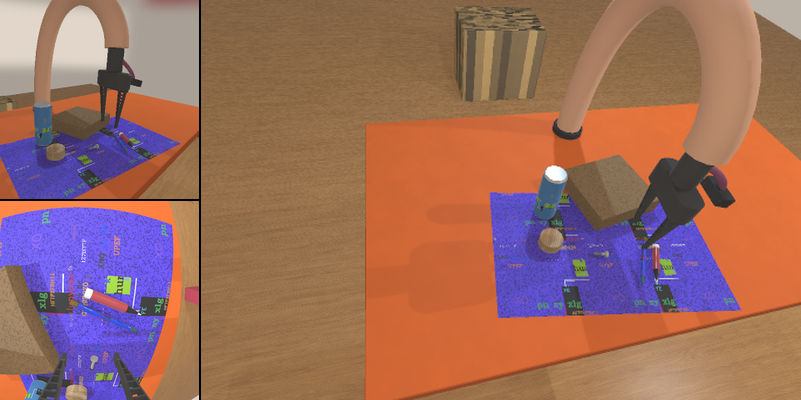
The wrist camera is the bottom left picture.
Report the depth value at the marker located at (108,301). 17.8 cm
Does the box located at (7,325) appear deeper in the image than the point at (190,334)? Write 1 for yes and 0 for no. 0
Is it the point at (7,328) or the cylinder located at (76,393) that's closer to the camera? the point at (7,328)
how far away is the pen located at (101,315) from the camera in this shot 18.8 cm
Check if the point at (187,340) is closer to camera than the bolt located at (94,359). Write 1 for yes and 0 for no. 0
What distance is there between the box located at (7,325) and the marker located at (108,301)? 15.7 cm
